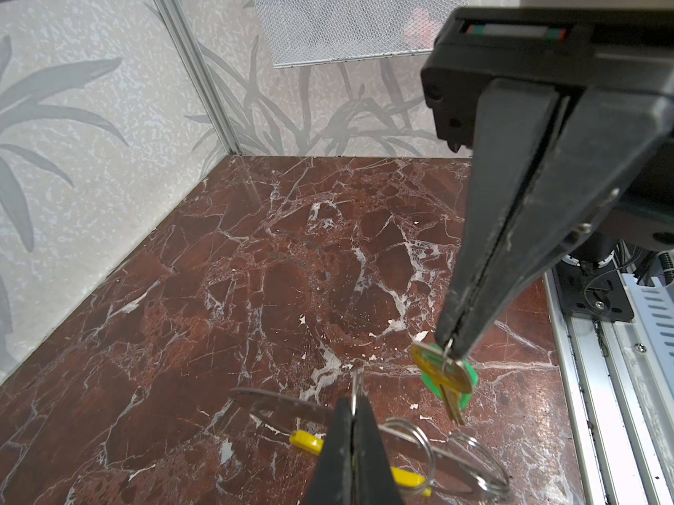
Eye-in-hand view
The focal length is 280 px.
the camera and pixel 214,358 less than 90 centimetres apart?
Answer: yes
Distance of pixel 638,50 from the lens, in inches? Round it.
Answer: Its depth is about 3 inches.
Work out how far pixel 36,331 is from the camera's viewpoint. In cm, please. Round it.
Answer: 49 centimetres or so.
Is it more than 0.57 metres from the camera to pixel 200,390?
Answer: no
